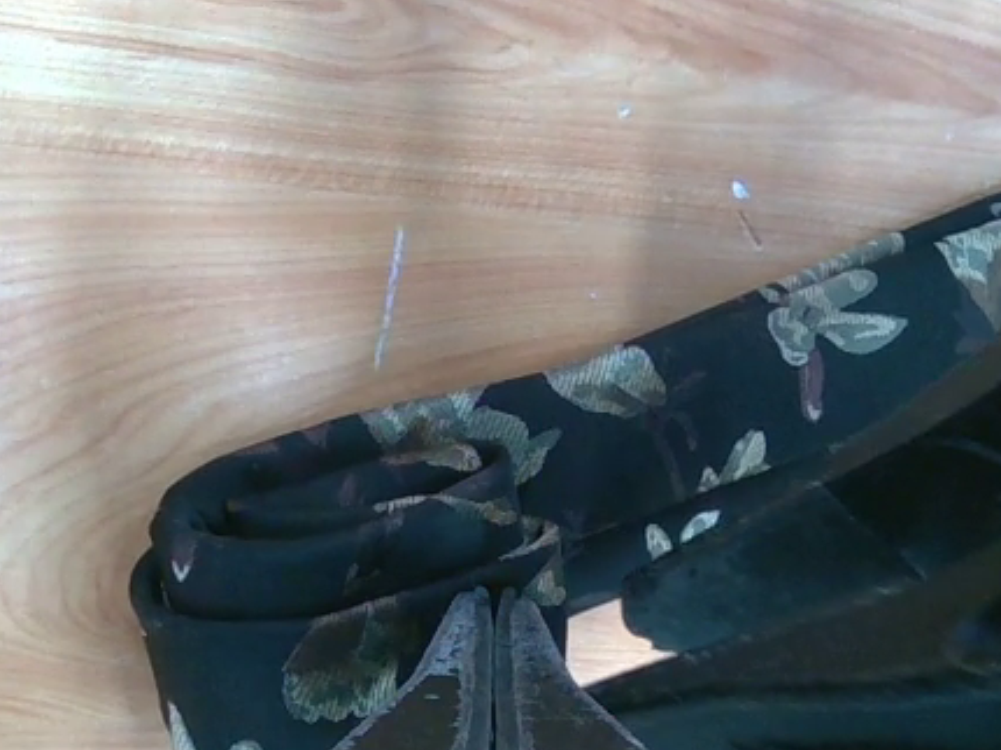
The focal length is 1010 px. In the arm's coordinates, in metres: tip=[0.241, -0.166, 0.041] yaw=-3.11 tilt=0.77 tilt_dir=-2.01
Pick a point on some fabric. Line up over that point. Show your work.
Fabric: at (531, 480)
Spot straight below the gripper: (416, 558)
Offset right in the picture ~ 0.017 m
Offset up in the picture ~ 0.016 m
Picture right, in the arm's axes = (cos(yaw), sin(yaw)) = (cos(-3.11), sin(-3.11)) = (-1.000, -0.032)
Picture up, in the arm's axes = (-sin(yaw), cos(yaw)) = (0.032, -1.000)
Move = offset right * picture right + offset up * picture up = 0.017 * (-1.000, -0.032) + 0.016 * (0.032, -1.000) = (-0.016, -0.017) m
New position = tip + move = (0.241, -0.166) + (-0.016, -0.017) = (0.225, -0.183) m
Length of the move = sqrt((-0.016)**2 + (-0.017)**2) = 0.023 m
Lined up before moving (within 0.02 m)? 0.023 >= 0.02, so no
